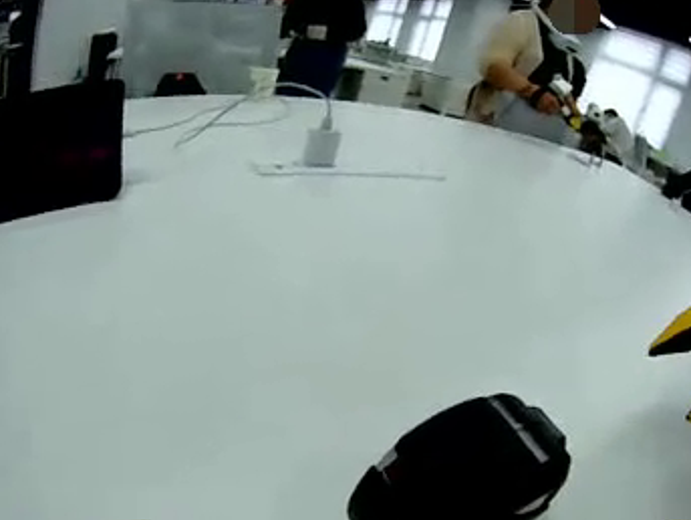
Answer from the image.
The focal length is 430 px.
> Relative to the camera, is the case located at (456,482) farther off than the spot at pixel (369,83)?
No
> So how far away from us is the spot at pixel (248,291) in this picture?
About 32.5 cm
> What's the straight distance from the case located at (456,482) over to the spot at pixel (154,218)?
About 38.9 cm
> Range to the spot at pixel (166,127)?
About 71.5 cm
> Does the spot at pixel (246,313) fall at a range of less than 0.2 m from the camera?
No
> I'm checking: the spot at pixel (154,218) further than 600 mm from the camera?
No
